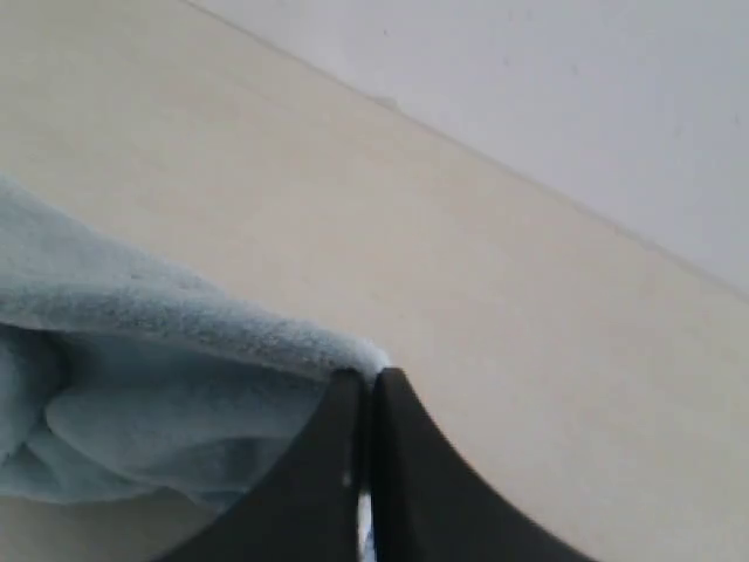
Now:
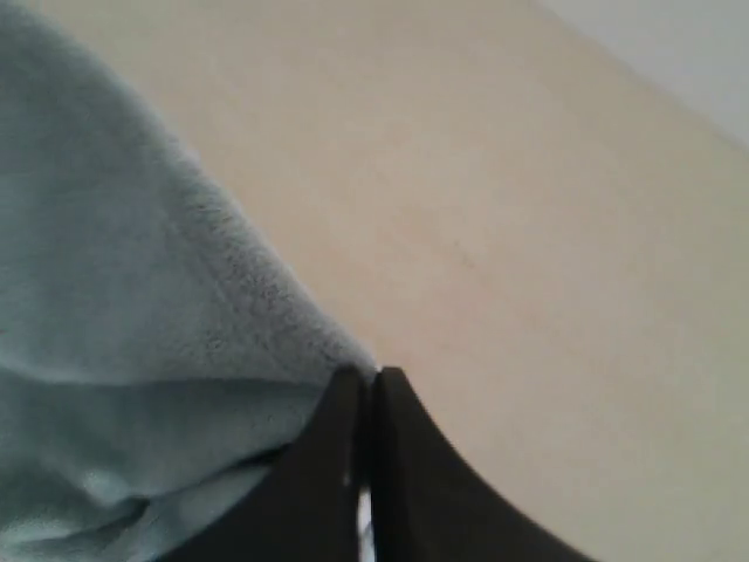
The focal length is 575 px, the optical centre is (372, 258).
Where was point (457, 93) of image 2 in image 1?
[329, 238]
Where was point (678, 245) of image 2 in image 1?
[573, 357]
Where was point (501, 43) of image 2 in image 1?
[366, 188]
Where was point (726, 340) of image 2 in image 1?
[644, 449]
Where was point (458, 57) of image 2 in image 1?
[326, 205]
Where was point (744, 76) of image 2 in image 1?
[591, 190]
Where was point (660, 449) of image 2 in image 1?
out of view
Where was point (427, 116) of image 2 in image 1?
[302, 264]
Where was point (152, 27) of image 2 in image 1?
out of view
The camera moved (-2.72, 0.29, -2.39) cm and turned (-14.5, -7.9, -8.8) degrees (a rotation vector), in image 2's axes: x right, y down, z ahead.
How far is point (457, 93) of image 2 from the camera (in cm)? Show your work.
In image 1: (329, 238)
Lens distortion: small
Without the rotation = (329, 238) rotated by (14.5, 7.9, 8.8) degrees = (424, 88)
Parallax in x = 424 - 457 = -33 px
Pixels from centre = 424 - 372 = 52 px
Depth = (focal length × move right - pixels from centre × move ahead) / parallax = (575 × (-2.72) - 52 × (-2.39)) / (-33) = (-1564 - (-124.28)) / (-33) = -1439.72 / (-33) = 43.6 cm
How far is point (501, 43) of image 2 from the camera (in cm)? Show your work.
In image 1: (366, 188)
Lens distortion: small
Without the rotation = (366, 188) rotated by (14.5, 7.9, 8.8) degrees = (472, 37)
Parallax in x = 472 - 501 = -29 px
Pixels from centre = 472 - 372 = 100 px
Depth = (focal length × move right - pixels from centre × move ahead) / parallax = (575 × (-2.72) - 100 × (-2.39)) / (-29) = (-1564 - (-239)) / (-29) = -1325 / (-29) = 45.7 cm
